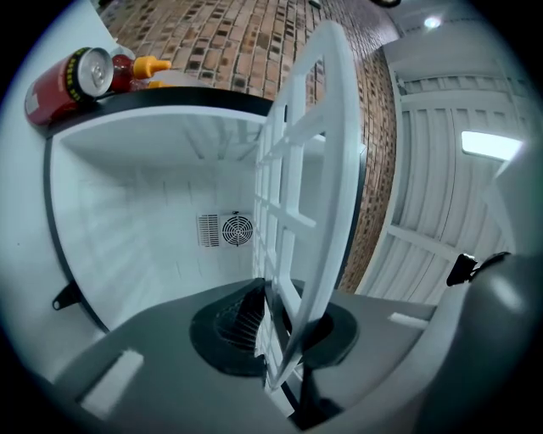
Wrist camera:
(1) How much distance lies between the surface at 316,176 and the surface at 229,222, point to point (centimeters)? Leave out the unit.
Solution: 22.7
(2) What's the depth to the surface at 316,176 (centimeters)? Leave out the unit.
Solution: 23.1
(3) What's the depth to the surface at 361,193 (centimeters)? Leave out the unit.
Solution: 18.7
